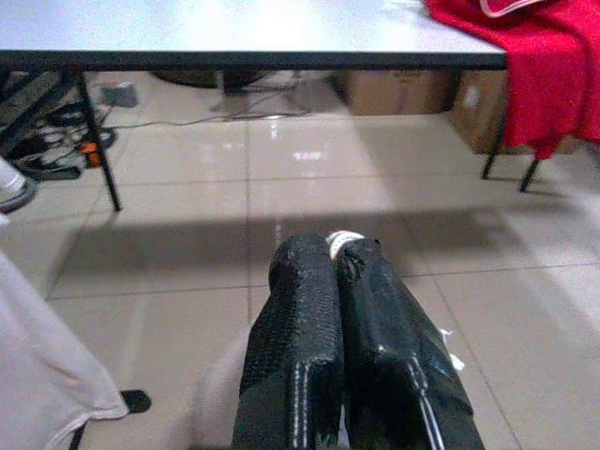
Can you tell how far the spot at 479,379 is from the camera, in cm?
85.8 cm
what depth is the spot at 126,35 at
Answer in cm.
47.6 cm
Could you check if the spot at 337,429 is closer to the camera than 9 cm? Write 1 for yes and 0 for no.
1
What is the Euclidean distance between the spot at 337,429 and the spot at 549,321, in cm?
114.2 cm
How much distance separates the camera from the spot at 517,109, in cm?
51.5 cm
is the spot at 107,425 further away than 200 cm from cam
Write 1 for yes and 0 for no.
0
